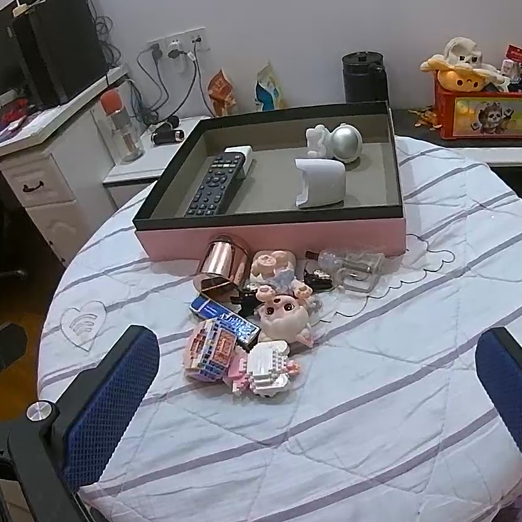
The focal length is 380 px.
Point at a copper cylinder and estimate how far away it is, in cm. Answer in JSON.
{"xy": [221, 274], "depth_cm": 33.0}
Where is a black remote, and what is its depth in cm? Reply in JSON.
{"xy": [221, 183], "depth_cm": 44.6}
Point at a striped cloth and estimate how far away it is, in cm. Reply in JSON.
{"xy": [347, 485], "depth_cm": 20.6}
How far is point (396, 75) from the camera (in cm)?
121.4
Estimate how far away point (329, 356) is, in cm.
28.9
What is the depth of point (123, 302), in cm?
36.1
